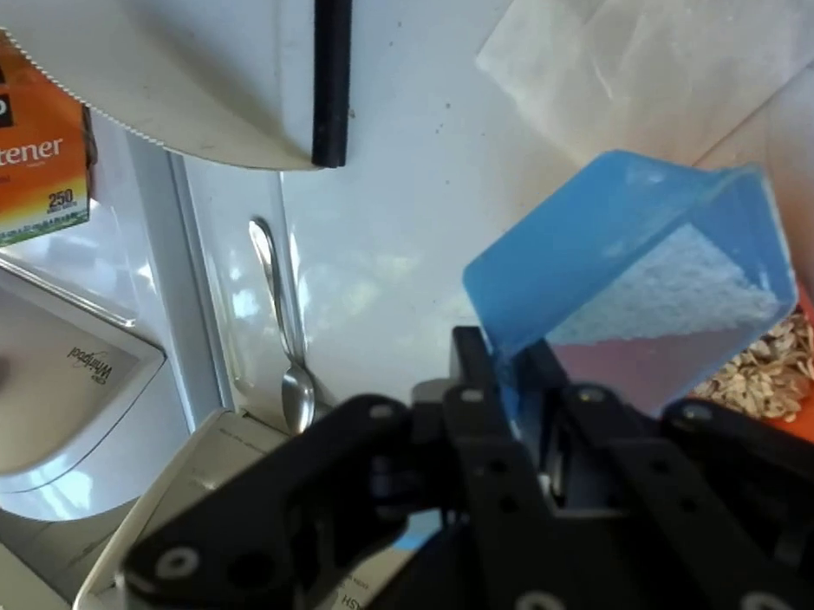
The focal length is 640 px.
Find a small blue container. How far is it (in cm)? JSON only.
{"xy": [636, 273], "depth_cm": 15.1}
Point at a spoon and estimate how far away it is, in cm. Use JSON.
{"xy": [297, 386], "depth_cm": 45.5}
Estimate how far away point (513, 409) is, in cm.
15.7
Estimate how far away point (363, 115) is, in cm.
32.7
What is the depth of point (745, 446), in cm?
11.0
